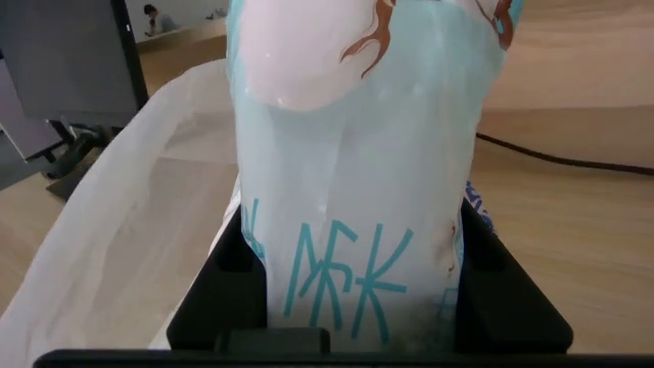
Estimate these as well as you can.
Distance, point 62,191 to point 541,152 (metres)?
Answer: The distance is about 0.649 metres.
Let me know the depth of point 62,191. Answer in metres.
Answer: I'd say 0.525 metres.
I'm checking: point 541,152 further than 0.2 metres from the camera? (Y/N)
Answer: Y
